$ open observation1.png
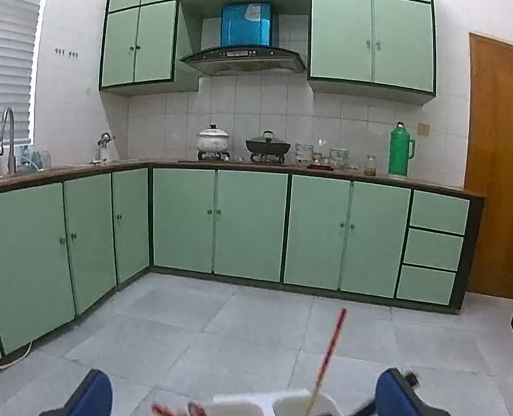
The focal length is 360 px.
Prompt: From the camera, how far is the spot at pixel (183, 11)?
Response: 2.39 metres

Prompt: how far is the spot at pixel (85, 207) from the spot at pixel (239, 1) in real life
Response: 1.78 metres

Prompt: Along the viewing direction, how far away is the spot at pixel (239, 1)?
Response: 2.33 metres

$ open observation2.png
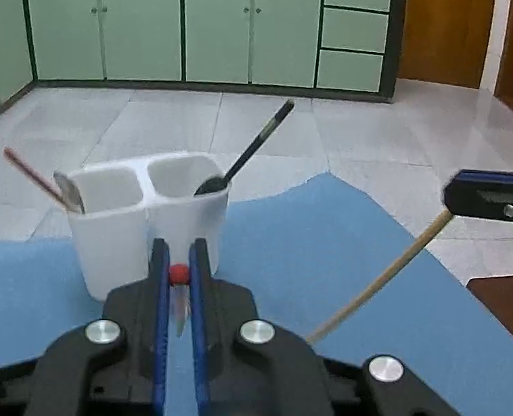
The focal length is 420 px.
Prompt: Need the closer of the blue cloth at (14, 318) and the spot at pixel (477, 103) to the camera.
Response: The blue cloth at (14, 318)

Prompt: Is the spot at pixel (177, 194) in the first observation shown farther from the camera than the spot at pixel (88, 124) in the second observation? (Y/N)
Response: Y

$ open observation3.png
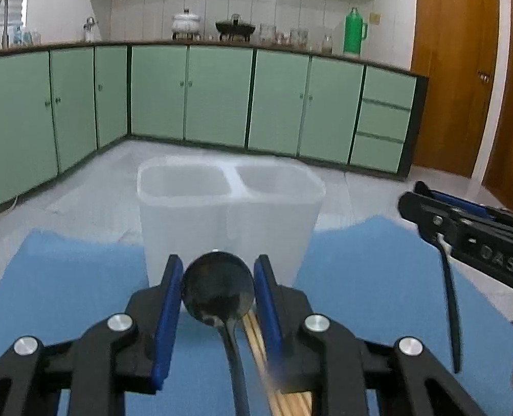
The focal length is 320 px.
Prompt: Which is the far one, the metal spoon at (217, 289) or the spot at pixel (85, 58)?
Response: The spot at pixel (85, 58)

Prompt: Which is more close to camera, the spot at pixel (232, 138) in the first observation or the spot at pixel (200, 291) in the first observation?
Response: The spot at pixel (200, 291) in the first observation

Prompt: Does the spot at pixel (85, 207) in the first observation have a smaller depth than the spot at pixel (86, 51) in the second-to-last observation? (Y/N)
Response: Y

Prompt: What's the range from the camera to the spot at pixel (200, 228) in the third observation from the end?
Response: 2.37 metres

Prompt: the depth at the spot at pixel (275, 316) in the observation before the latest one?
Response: 0.41 metres

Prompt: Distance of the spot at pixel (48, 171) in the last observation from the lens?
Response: 1.42 metres

